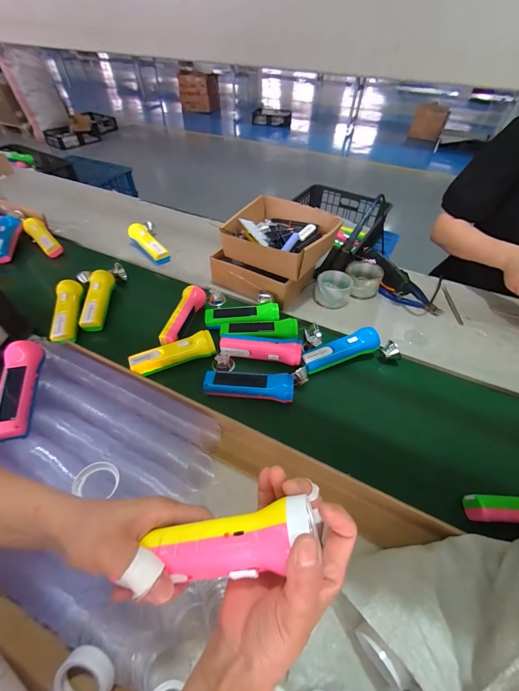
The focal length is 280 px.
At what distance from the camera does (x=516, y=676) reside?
179 millimetres

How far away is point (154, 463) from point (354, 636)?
31.8 centimetres

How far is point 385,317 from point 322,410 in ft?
0.988

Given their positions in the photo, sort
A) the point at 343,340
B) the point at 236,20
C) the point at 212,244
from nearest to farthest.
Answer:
the point at 236,20 → the point at 343,340 → the point at 212,244

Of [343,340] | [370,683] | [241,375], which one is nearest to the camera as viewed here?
[370,683]

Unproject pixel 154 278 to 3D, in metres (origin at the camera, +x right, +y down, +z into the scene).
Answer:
(-0.281, -0.176, 0.768)

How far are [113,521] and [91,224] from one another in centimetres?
99.3

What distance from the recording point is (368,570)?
1.006 ft

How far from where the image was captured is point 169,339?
21.78 inches

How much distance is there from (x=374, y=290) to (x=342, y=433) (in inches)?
14.99

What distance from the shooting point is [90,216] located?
0.976 m

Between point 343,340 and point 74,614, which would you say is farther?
point 343,340

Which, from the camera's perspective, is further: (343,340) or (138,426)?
(343,340)

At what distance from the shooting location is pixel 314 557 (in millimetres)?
165

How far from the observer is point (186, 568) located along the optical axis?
200mm

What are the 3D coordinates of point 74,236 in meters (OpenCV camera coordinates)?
(-0.568, -0.331, 0.884)

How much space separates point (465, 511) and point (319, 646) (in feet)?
0.849

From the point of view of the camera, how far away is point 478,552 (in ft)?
1.020

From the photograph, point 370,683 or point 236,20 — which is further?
point 370,683

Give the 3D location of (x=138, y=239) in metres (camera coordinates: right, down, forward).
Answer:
(-0.337, -0.293, 0.808)

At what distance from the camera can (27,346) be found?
454 mm

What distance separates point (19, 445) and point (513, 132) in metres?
1.173

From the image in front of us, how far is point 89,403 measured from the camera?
45.3 centimetres
